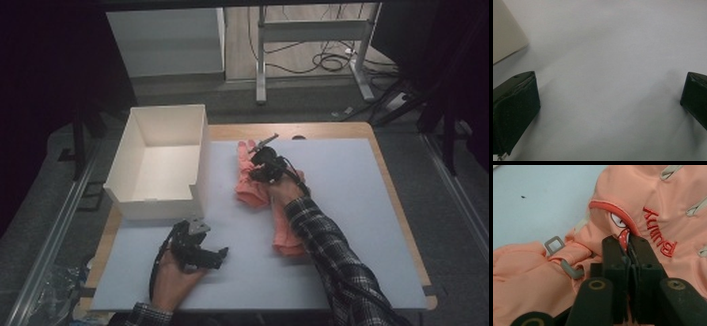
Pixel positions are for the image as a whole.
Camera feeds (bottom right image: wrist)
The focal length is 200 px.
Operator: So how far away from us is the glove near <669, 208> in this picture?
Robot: 11 cm
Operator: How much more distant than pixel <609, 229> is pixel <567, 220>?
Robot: 4 cm
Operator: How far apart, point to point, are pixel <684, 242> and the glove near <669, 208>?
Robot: 2 cm
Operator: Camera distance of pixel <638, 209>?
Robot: 10 cm
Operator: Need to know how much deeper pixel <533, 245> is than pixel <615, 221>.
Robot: 2 cm
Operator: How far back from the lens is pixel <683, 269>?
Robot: 11 cm
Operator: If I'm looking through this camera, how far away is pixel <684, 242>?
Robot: 11 cm
